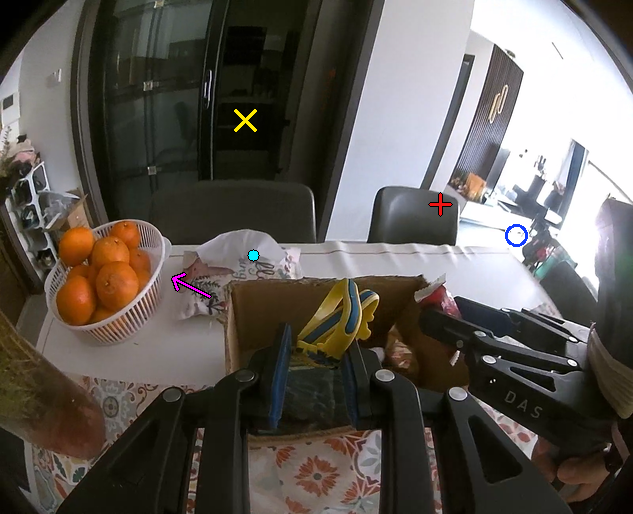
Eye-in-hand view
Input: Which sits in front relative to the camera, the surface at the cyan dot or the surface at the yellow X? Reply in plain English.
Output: Between the surface at the yellow X and the surface at the cyan dot, the nearer to the camera turns out to be the surface at the cyan dot.
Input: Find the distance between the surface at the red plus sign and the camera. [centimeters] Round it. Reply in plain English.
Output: Seen from the camera, the surface at the red plus sign lies at a depth of 69 cm.
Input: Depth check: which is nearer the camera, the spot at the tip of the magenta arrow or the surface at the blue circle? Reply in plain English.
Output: The spot at the tip of the magenta arrow and the surface at the blue circle differ in depth, and the closer of them is the spot at the tip of the magenta arrow.
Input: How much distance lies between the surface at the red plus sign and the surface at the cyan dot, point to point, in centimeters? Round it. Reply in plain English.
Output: The direct distance between the surface at the red plus sign and the surface at the cyan dot works out to 62 cm.
